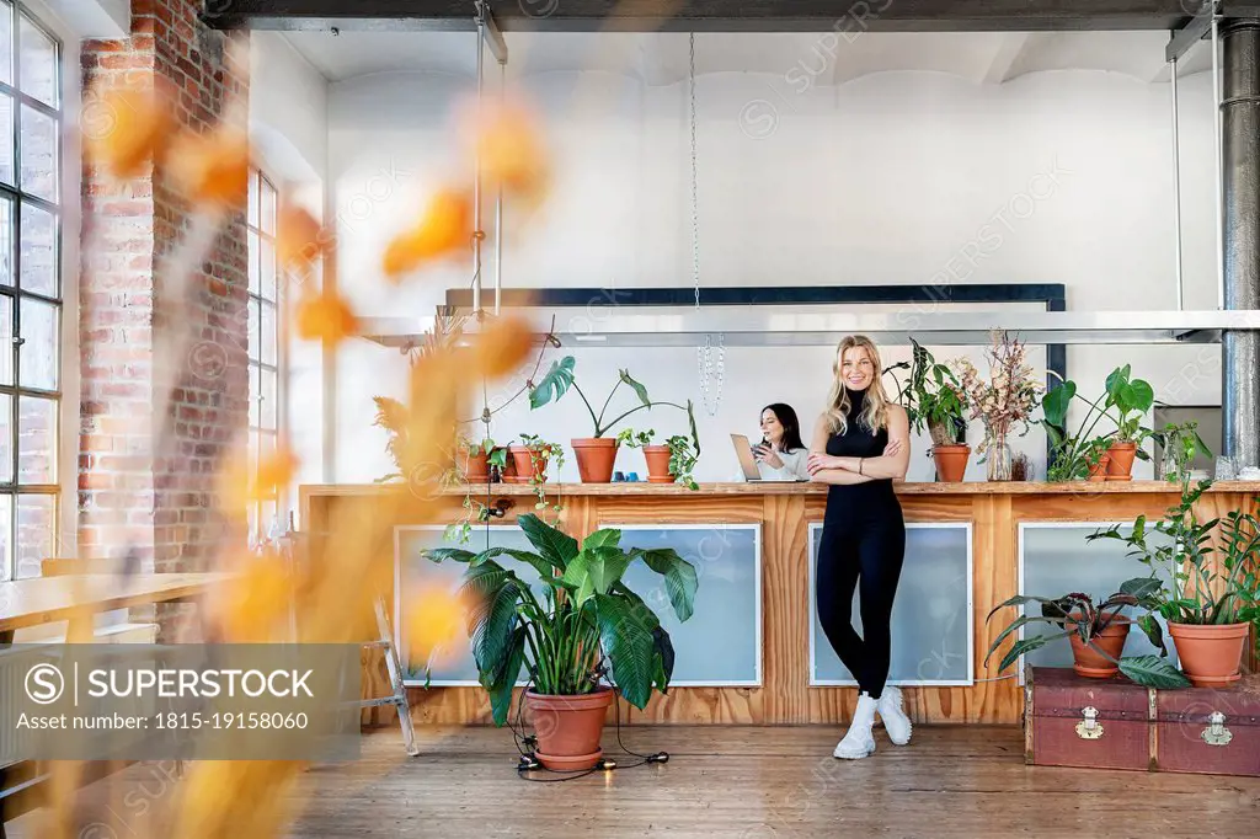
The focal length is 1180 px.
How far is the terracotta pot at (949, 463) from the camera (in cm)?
453.1
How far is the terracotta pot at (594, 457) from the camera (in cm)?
452.7
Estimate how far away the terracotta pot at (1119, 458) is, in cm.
451.2
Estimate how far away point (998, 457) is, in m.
4.570
